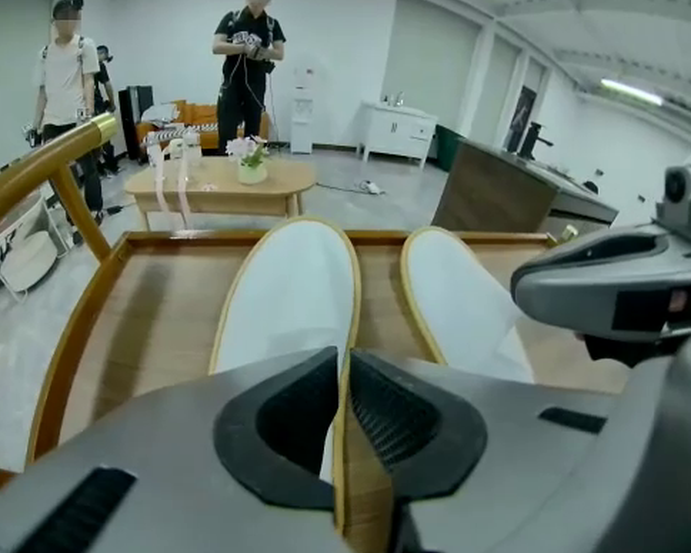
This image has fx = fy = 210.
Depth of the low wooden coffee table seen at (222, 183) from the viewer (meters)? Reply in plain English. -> Relative to the camera, the low wooden coffee table seen at (222, 183) sits at a depth of 0.774 meters.
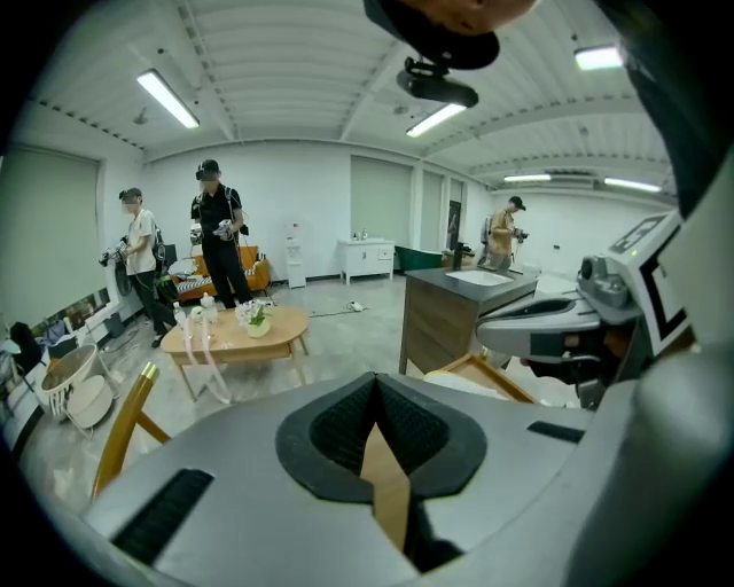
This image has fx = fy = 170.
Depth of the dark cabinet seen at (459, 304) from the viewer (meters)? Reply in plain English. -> Relative to the camera, the dark cabinet seen at (459, 304) sits at a depth of 0.651 meters.
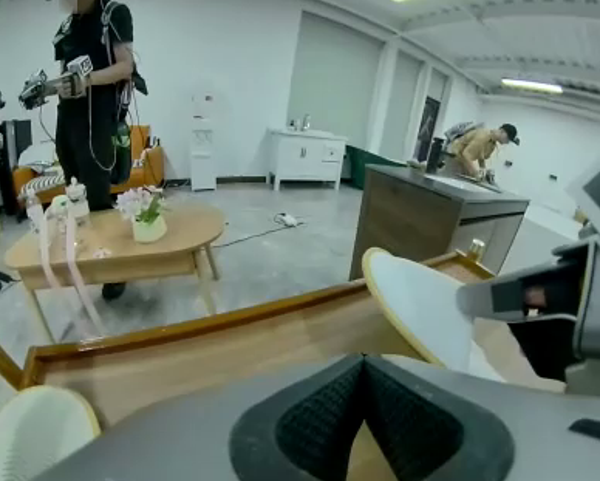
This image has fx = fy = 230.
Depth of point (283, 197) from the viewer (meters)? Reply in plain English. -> Relative to the camera, point (283, 197) sits at a depth of 2.849 meters.
